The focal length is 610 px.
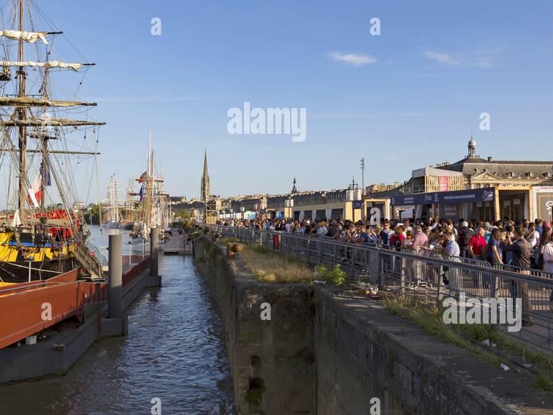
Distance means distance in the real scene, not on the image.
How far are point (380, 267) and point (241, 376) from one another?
149 inches

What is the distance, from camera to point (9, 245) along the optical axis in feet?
94.4

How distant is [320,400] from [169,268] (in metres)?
50.8

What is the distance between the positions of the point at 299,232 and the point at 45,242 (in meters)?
14.1

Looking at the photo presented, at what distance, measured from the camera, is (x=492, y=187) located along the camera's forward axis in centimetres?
3375

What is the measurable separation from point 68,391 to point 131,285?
18.1 metres

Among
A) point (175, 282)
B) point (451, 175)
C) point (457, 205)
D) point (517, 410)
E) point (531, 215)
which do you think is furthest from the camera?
point (451, 175)

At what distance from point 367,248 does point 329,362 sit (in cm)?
329

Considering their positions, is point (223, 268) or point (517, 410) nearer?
point (517, 410)

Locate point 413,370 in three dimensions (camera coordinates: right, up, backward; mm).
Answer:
(1515, -1784, -6916)

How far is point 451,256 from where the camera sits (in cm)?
1378

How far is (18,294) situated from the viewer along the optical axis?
44.1 ft

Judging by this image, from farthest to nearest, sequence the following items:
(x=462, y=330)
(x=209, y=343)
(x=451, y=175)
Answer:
(x=451, y=175), (x=209, y=343), (x=462, y=330)

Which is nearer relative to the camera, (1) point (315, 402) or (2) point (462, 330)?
(2) point (462, 330)

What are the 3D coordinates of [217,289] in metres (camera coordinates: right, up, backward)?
(-3.19, -4.38, -33.10)

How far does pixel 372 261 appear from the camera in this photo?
1343cm

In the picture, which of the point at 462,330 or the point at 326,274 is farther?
the point at 326,274

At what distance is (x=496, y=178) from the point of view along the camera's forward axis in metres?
72.7

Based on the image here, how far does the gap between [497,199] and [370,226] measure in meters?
12.6

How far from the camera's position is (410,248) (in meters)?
16.2

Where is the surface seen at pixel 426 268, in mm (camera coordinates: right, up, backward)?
(2672, -1075, -11027)

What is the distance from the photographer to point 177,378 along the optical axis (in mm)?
19008

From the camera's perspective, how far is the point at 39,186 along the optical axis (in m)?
48.0
